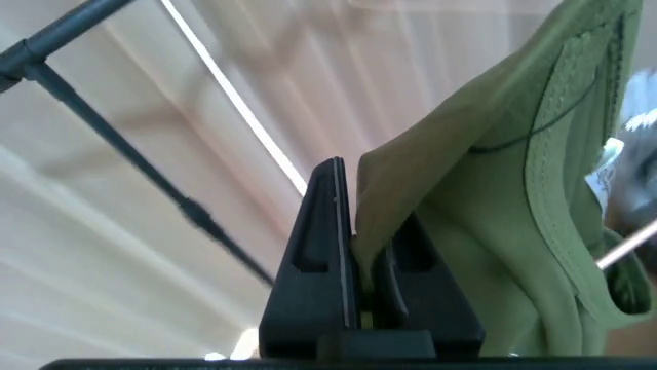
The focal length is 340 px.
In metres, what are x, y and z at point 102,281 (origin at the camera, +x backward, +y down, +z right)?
(-0.898, 0.261, -0.593)

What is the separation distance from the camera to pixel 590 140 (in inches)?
4.35

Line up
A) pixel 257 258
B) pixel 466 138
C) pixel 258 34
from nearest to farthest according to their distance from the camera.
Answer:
pixel 466 138
pixel 258 34
pixel 257 258

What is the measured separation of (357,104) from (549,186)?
0.699m

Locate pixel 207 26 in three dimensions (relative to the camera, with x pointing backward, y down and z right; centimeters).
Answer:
(-59.0, -27.6, -20.3)

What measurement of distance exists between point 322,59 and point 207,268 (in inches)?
27.19

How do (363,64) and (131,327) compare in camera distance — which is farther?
(131,327)

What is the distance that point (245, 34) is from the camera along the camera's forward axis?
2.099 ft

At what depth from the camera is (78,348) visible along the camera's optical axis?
3.340 feet

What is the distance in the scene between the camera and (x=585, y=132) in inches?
4.19

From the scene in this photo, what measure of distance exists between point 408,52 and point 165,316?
1.043 metres

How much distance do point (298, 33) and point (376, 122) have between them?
0.997ft

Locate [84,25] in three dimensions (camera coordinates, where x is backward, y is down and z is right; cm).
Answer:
(-35.6, -16.8, -25.3)

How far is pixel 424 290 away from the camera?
7.9cm

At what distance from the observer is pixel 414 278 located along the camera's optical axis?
0.080 m

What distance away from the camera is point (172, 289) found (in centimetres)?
101.6

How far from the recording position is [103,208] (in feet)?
2.468

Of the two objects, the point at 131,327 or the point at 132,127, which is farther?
the point at 131,327

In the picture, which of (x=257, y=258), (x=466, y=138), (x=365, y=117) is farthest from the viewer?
(x=257, y=258)

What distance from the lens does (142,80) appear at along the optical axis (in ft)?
2.132

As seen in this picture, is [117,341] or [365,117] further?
[117,341]

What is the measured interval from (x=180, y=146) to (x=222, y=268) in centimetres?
44.5

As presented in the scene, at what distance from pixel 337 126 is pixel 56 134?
0.570 m
